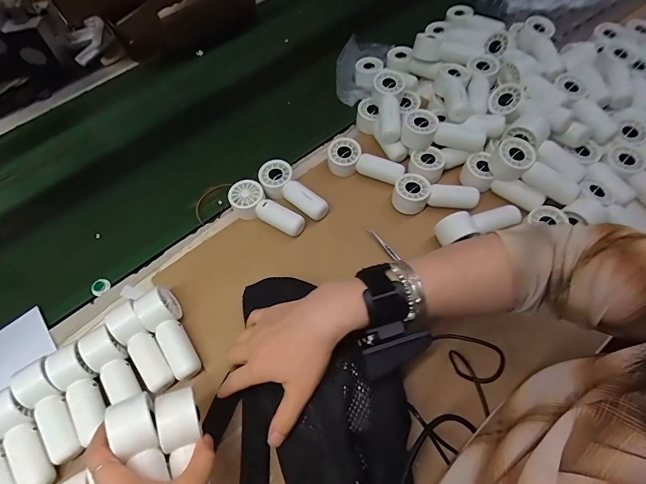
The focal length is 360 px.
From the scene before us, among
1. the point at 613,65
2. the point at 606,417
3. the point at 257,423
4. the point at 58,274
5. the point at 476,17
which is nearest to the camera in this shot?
the point at 606,417

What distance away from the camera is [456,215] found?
17.38 inches

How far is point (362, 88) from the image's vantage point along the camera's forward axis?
0.607 m

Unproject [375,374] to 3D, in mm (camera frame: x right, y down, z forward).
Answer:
(45, 114, 310)

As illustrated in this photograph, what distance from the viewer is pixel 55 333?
450 mm

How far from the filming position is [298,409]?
302 mm

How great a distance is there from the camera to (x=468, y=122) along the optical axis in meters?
0.492

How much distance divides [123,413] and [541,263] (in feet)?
1.201

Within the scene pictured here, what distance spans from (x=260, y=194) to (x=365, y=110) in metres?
0.207

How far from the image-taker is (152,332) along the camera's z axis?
1.354ft

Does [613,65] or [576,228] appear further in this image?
[613,65]

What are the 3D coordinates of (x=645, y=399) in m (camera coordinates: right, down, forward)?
(0.169, 0.083, 0.188)

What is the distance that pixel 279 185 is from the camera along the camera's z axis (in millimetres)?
498

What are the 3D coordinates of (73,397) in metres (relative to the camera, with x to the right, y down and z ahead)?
(-0.265, 0.165, 0.383)

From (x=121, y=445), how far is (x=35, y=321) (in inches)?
10.95

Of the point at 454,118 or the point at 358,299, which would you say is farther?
the point at 454,118

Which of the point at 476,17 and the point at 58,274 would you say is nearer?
the point at 476,17

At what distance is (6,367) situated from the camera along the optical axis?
1.427 ft

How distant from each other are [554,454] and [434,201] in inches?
13.59

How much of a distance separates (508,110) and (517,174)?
0.347 ft

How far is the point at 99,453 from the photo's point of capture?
0.906 feet

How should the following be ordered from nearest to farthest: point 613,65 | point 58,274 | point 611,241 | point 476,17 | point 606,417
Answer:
1. point 606,417
2. point 611,241
3. point 613,65
4. point 476,17
5. point 58,274

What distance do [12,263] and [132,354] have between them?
2.281 ft
